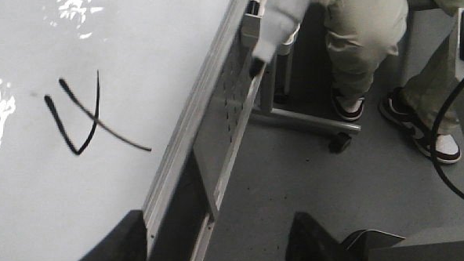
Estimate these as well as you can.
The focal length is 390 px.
To bring the tool in line with the marker seen at column 280, row 15, nudge it right.
The along-axis distance from the fingertips to the marker seen at column 280, row 15 works out to 0.049 m.
In the gripper's frame, the marker seen at column 280, row 15 sits relative to its pointing line, up or down, at 0.061 m up.
